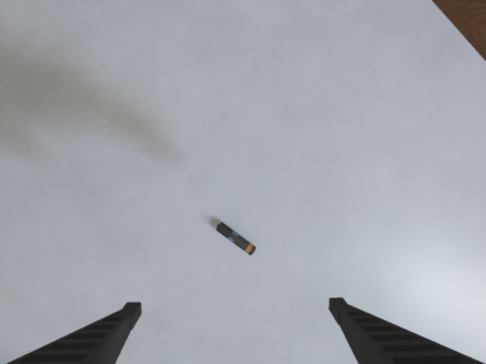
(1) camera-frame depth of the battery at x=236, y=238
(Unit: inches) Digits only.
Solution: 10.8
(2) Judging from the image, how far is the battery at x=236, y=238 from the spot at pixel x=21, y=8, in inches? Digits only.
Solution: 11.6
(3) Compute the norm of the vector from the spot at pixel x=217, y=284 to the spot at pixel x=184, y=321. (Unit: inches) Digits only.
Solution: 2.2
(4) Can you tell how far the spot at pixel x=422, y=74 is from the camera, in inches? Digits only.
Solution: 10.6
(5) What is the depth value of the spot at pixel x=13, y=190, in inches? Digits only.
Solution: 10.9
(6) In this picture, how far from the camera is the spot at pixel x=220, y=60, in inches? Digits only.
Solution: 10.4
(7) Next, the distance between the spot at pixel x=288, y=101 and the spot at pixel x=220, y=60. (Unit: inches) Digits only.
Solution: 3.0
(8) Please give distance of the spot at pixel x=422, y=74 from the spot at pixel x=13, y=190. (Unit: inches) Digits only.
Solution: 16.5
